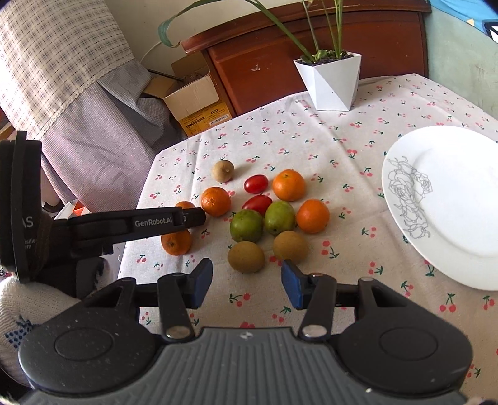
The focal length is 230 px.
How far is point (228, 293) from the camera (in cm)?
18.6
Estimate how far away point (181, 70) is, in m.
0.663
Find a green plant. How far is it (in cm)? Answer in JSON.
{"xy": [322, 55], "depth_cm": 27.4}
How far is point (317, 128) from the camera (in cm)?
29.8
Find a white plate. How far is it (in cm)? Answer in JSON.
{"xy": [439, 173], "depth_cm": 17.2}
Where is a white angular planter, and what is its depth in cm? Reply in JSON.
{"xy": [331, 83], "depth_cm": 27.9}
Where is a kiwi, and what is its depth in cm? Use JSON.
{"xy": [246, 256], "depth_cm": 18.0}
